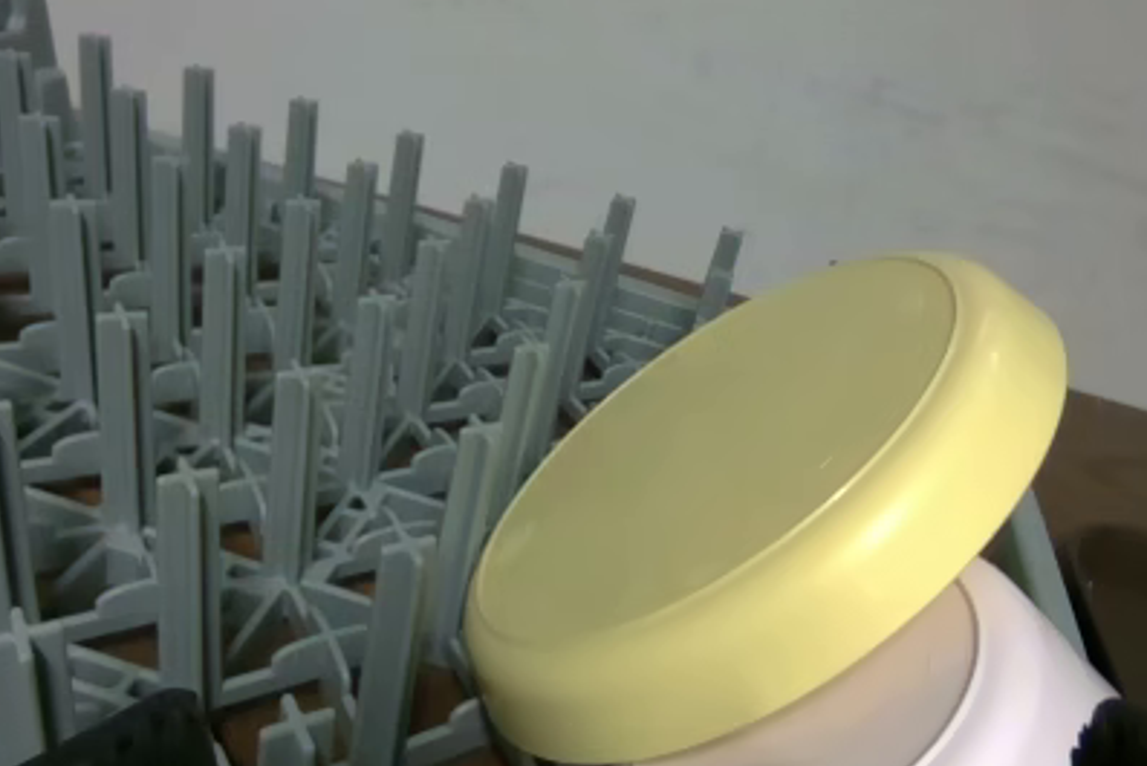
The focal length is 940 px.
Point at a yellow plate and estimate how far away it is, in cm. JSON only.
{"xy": [787, 484], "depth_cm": 20.3}
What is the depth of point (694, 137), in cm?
57.1
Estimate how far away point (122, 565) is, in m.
0.287
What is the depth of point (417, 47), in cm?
56.0
